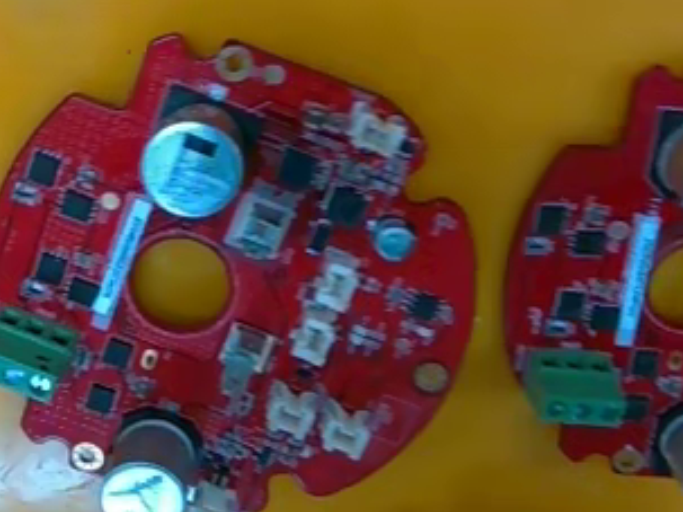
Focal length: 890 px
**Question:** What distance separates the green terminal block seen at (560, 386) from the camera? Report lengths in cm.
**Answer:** Looks like 17.1 centimetres.

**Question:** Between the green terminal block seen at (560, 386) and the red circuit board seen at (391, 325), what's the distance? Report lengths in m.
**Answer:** Close to 0.038 metres.

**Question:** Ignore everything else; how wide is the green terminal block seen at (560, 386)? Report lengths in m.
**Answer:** Probably around 0.018 metres.

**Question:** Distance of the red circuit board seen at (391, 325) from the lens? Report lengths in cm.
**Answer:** Estimated at 16.3 centimetres.

